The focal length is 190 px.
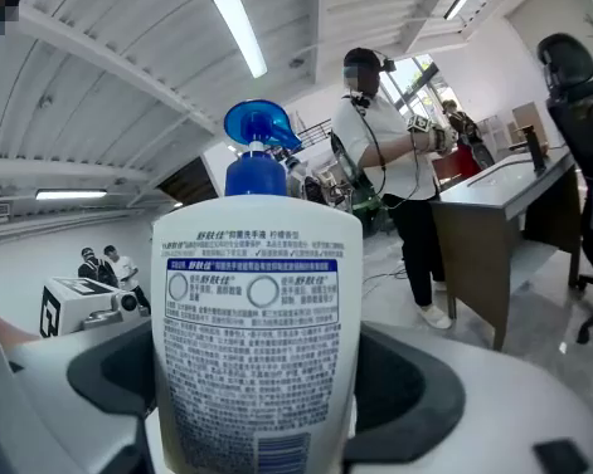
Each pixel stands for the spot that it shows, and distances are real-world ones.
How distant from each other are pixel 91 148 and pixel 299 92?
3.293 meters

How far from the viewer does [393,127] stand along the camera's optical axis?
0.839m

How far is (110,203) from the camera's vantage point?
2.965 m

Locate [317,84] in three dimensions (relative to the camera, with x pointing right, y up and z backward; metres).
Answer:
(0.461, 2.540, -2.728)

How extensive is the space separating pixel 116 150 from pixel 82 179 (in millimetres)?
834

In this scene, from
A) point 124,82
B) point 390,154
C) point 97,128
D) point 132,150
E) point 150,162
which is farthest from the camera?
point 150,162

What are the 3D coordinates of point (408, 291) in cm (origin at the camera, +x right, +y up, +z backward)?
(99.5, -47.1, -159.5)

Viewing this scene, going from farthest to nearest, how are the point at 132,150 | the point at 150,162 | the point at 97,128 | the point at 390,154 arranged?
the point at 150,162 > the point at 132,150 > the point at 97,128 > the point at 390,154

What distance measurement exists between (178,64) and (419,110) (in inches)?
274.26

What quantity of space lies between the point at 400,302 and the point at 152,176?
4355mm

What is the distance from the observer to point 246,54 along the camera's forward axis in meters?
1.402

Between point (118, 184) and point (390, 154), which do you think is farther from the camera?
point (118, 184)

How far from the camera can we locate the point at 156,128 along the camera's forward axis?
2.081 m

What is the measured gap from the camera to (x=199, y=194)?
4166 mm

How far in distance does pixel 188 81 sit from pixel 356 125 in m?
2.191

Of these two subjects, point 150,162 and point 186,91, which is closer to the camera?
point 186,91

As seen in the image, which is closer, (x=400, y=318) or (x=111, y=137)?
(x=400, y=318)

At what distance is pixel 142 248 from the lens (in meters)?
3.934

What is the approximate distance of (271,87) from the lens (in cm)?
259.4

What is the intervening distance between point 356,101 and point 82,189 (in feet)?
11.647

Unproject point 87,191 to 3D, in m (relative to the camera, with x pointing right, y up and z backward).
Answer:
(-3.090, 0.681, -1.772)

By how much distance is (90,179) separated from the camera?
1.923 metres

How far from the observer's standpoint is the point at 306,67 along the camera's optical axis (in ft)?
7.993
